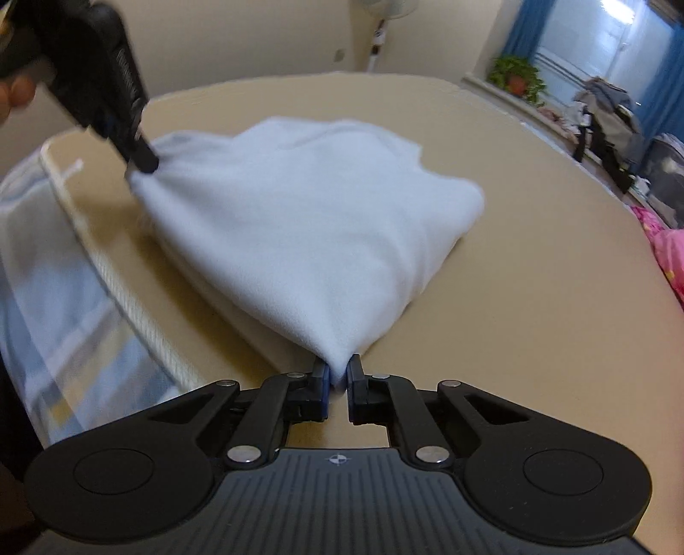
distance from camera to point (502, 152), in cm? It's about 68.7 cm away.
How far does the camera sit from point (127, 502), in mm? The depth is 37 mm.
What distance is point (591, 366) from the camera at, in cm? That's 29.2 cm.
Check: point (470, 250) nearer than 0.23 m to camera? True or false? false
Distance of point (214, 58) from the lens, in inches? 46.8 in, roughly.
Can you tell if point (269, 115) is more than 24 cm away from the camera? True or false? true
